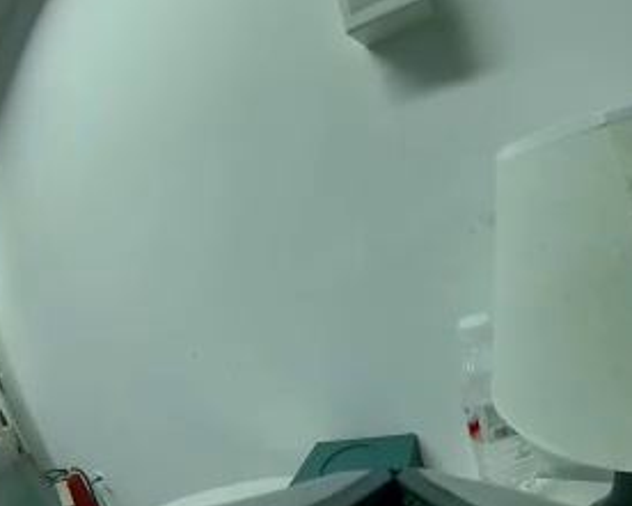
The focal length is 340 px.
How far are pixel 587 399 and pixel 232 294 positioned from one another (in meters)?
0.494

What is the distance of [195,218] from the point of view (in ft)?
1.853

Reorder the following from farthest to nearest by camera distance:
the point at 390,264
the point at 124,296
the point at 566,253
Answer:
the point at 124,296 → the point at 390,264 → the point at 566,253

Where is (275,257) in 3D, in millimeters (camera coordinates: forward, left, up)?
(480, 55, -6)

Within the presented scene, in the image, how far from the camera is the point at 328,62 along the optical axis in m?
0.396

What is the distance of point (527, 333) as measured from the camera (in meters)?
0.159

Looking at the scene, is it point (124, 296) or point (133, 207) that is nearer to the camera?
point (133, 207)

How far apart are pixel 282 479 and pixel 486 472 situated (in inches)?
13.88

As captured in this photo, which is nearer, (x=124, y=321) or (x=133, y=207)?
(x=133, y=207)

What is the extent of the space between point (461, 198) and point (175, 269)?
0.497 meters

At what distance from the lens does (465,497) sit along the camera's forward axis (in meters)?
0.066

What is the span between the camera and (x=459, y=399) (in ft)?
1.173

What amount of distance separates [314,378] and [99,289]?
2.146ft

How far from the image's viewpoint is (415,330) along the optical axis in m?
0.379

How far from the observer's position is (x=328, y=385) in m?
0.464

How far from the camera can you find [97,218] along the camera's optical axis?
0.780m

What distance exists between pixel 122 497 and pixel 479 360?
1.654 m

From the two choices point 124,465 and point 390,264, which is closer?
point 390,264

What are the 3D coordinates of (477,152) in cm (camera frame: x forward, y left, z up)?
(31.5, -15.5, 10.5)

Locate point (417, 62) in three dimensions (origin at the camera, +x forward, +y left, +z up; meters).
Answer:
(0.337, -0.098, 0.204)

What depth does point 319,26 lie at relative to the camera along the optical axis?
1.301 feet

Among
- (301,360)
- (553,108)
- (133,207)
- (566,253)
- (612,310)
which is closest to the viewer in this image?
(612,310)

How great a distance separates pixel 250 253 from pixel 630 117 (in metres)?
0.461
